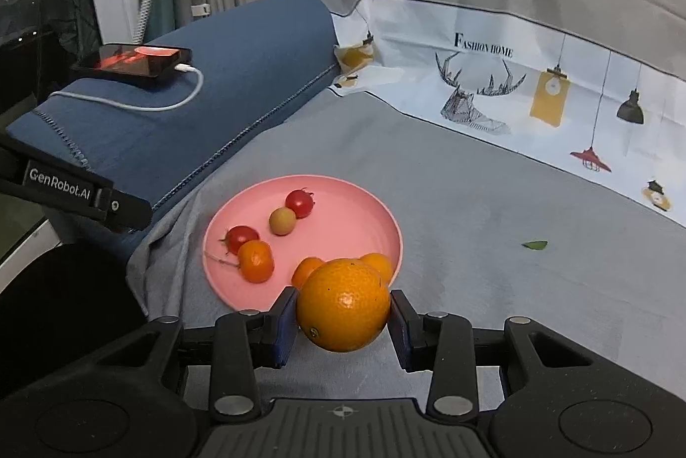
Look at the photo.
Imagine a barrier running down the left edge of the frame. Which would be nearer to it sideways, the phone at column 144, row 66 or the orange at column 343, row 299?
The phone.
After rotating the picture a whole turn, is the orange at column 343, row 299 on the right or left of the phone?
Right.
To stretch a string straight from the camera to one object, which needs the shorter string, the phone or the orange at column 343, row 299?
The orange.
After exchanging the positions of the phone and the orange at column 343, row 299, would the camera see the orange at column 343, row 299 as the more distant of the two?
Yes.
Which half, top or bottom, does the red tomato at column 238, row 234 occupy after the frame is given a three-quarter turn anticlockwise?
Top.
